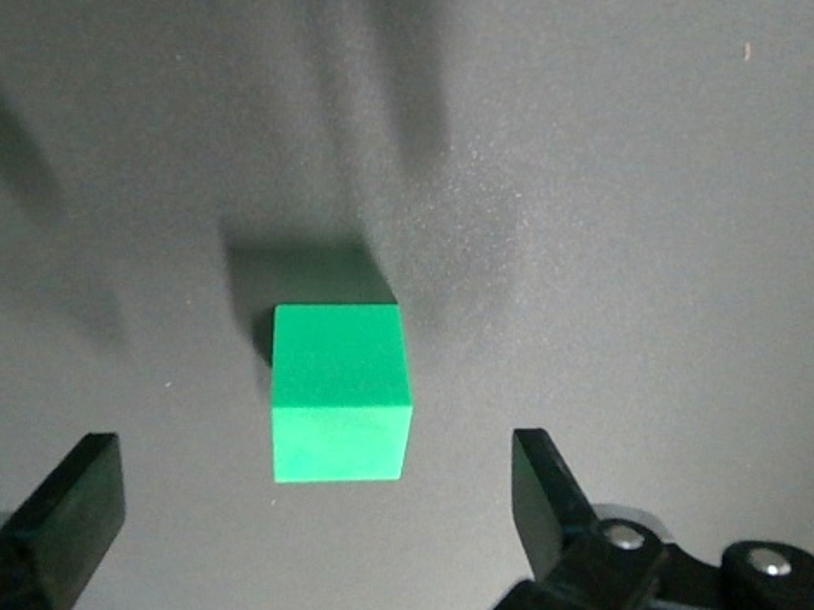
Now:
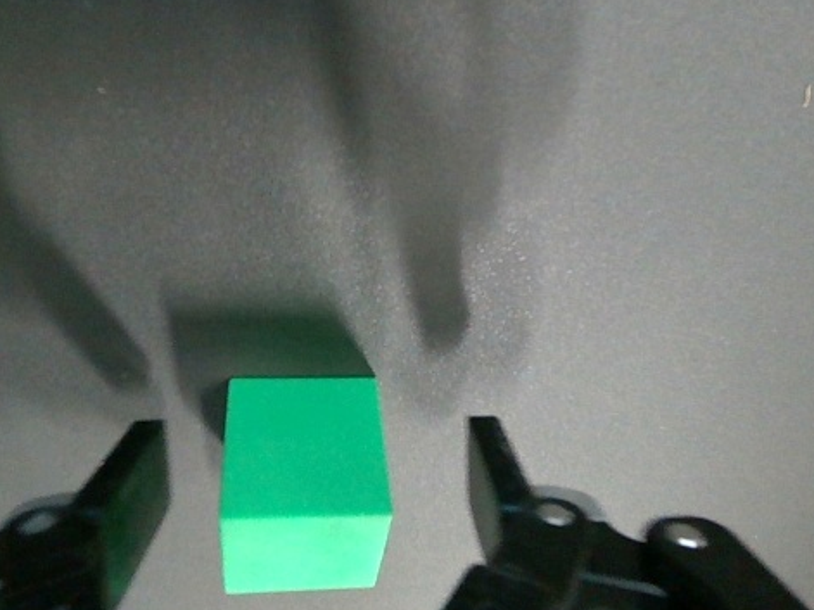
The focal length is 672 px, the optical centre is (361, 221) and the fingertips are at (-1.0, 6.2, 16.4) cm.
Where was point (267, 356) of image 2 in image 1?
[307, 284]
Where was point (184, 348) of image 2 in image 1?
[238, 277]
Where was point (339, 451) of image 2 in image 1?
[367, 360]
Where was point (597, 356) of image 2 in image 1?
[587, 285]
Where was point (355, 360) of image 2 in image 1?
[380, 288]
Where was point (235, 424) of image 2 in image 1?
[281, 340]
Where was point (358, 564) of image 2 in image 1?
[386, 452]
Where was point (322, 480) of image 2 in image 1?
[354, 380]
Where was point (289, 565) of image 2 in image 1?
[328, 453]
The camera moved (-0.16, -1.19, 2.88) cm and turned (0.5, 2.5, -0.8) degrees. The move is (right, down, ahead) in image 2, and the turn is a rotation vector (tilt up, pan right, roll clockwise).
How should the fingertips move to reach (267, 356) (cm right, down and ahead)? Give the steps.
Same point in image 1: (307, 284)
Lens distortion: small
Without the rotation = (307, 284) rotated by (-0.5, -2.5, 0.8) degrees = (276, 289)
Disparity in y = 289 - 356 = -67 px
Pixels from centre = 289 - 221 = 68 px
Depth = (focal length * move down - pixels from centre * move ahead) / disparity = (672 * (-1.19) - 68 * 2.88) / (-67) = (-799.68 - 195.84) / (-67) = -995.52 / (-67) = 14.9 cm
Right of the camera = (x - centre x) * depth / focal length = (267 - 361) * 14.9 / 672 = -2.1 cm
Down from the camera = (y - centre y) * depth / focal length = (356 - 221) * 14.9 / 672 = 3.0 cm
From the fingertips = (right, down, depth) - fingertips = (-2.1, 3.0, 14.9) - (-1.0, 6.2, 16.4) = (-1.1, -3.2, -1.5) cm
Between the fingers? no
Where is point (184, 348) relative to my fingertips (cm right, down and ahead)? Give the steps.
Same point in image 1: (238, 277)
Lens distortion: small
Without the rotation = (238, 277) rotated by (-0.5, -2.5, 0.8) degrees = (207, 281)
Disparity in y = 281 - 348 = -67 px
Pixels from centre = 281 - 221 = 60 px
Depth = (focal length * move down - pixels from centre * move ahead) / disparity = (672 * (-1.19) - 60 * 2.88) / (-67) = (-799.68 - 172.8) / (-67) = -972.48 / (-67) = 14.5 cm
Right of the camera = (x - centre x) * depth / focal length = (184 - 361) * 14.5 / 672 = -3.8 cm
Down from the camera = (y - centre y) * depth / focal length = (348 - 221) * 14.5 / 672 = 2.7 cm
From the fingertips = (right, down, depth) - fingertips = (-3.8, 2.7, 14.5) - (-1.0, 6.2, 16.4) = (-2.8, -3.5, -1.9) cm
Between the fingers? no
